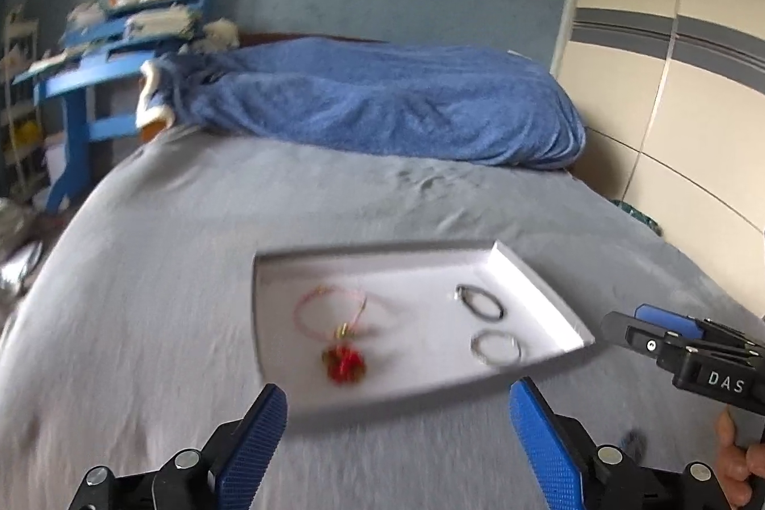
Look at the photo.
**Question:** Fingers open to 5.7 cm. Is the red charm narrow enough for them? Yes or no?
**Answer:** yes

**Question:** Thinking about the shallow white tray at (531, 285), would the red charm need to go farther away from the camera or closer to the camera to end up in the same spot?
**Answer:** farther

**Question:** Which direction, right or left, would a robot push the shallow white tray at (531, 285) to get it to the red charm?
**Answer:** left

